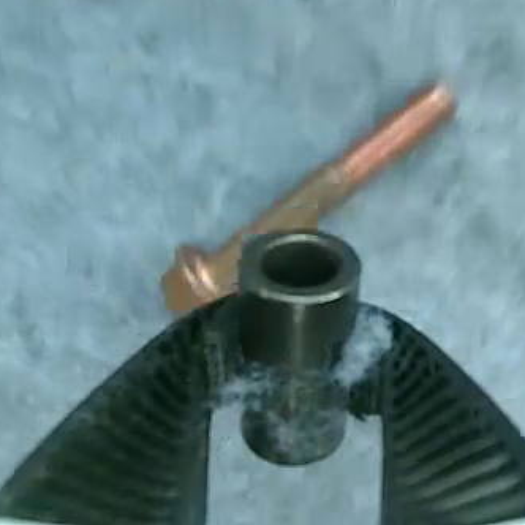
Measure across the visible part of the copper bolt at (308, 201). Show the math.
Physical size ≈ 7.5 cm
Opposite edges: (165, 296), (454, 106)
Apparent size = √((454 - 165)² + (296 - 106)²) = 346 px
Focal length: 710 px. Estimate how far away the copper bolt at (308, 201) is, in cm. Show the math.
Distance from the camera = focal length · physical size / apparent size = 710 · 7.5 / 346 = 15.4 cm
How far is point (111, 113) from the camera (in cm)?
16.0
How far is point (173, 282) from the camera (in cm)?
15.5
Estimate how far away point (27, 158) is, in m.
0.165
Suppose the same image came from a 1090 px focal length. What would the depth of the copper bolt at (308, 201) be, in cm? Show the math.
Distance from the camera = focal length · physical size / apparent size = 1090 · 7.5 / 346 = 23.6 cm
